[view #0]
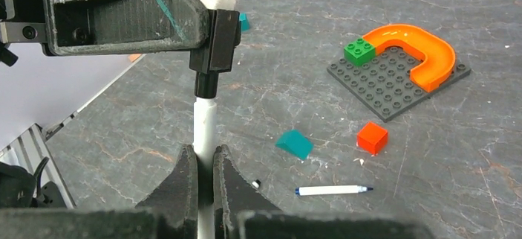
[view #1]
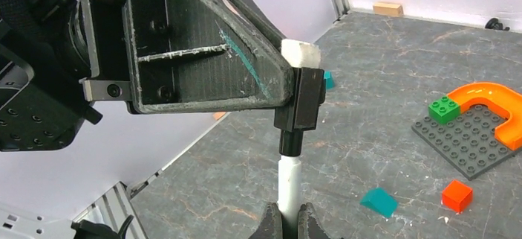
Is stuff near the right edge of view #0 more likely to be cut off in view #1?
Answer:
Yes.
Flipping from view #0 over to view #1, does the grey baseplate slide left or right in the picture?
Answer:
Right.
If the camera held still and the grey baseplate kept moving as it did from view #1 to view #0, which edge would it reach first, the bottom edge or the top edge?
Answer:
The top edge.
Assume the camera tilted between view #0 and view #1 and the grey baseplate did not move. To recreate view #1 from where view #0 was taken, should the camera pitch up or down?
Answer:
Up.
